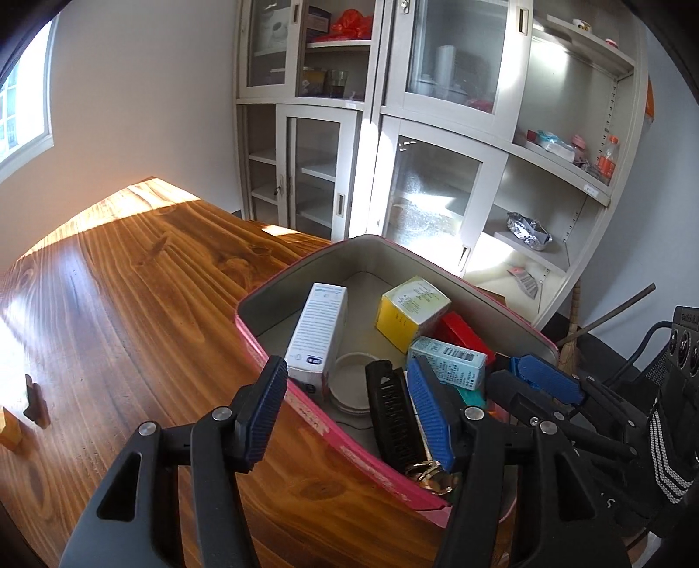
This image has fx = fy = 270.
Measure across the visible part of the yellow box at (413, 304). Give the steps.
Actual size: about 6.8 cm
Edge pixels: (383, 335), (432, 285)
Size in pixels = sqrt((432 - 383)^2 + (335 - 285)^2) = 70 px
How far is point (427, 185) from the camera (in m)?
0.86
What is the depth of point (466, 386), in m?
0.20
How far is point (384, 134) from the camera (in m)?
0.81
